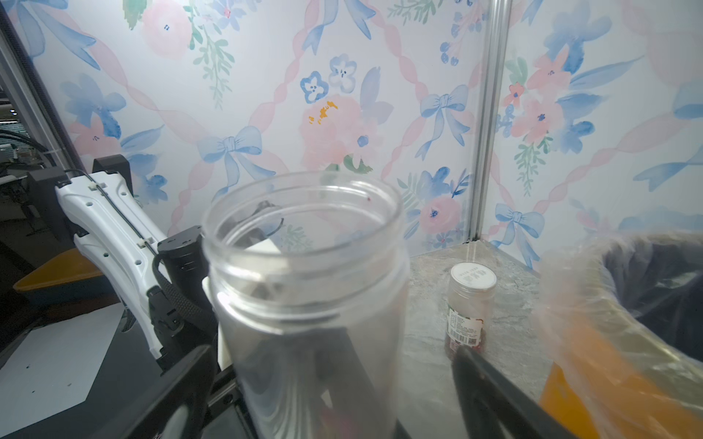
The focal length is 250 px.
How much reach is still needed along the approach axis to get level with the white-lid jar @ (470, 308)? approximately 0.225 m
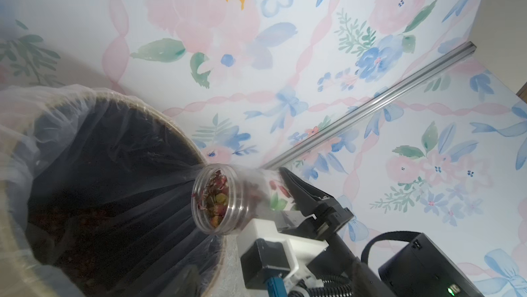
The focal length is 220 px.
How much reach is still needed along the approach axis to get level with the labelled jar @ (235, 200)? approximately 0.099 m
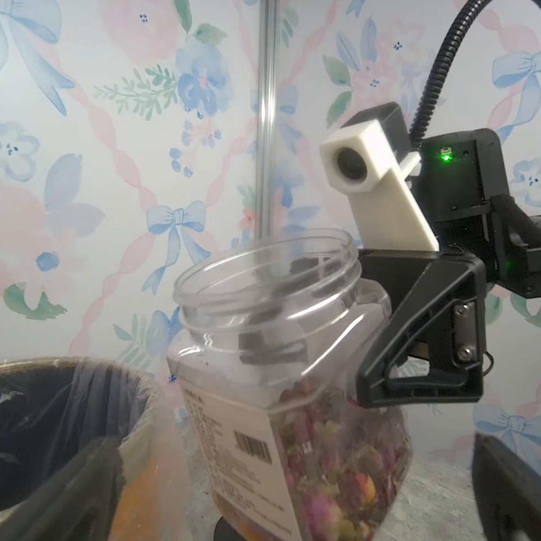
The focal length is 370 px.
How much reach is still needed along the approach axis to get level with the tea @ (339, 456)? approximately 0.037 m
